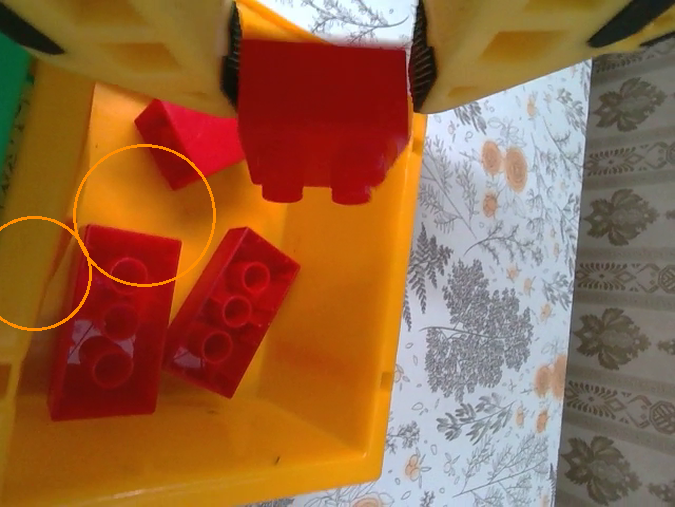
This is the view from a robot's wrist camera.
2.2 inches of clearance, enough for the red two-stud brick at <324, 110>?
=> Yes.
